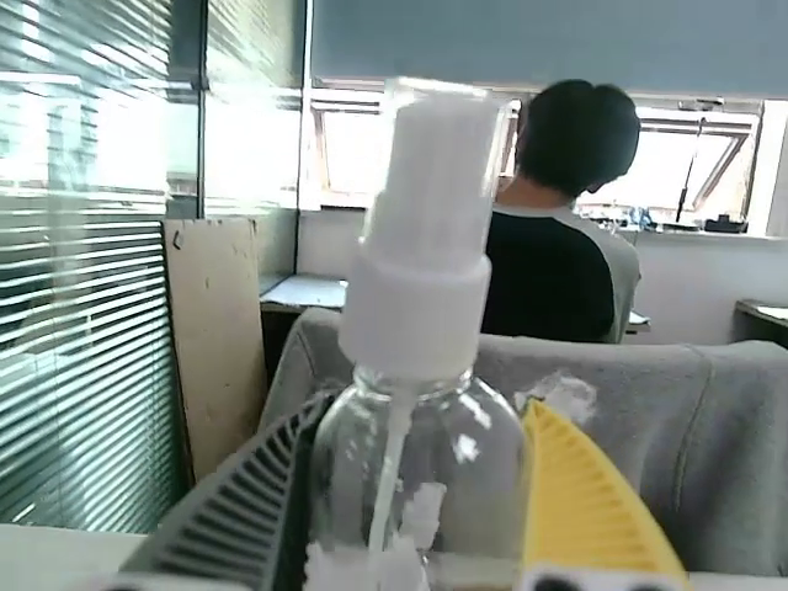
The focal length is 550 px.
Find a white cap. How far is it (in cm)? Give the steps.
Position in the image: (420, 270)
Endpoints: (403, 377), (448, 83)
Span in pixels = sqrt((448 - 403)**2 + (377 - 83)**2) = 297 px
Real span ~ 4.5 cm
Distance from the camera = focal length * real span / span in pixels = 550 * 4.5 / 297 = 8.3 cm
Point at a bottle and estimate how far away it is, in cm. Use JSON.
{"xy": [420, 474], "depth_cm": 9.1}
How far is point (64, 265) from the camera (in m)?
0.81
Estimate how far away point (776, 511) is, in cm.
48.2
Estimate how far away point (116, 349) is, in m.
0.93
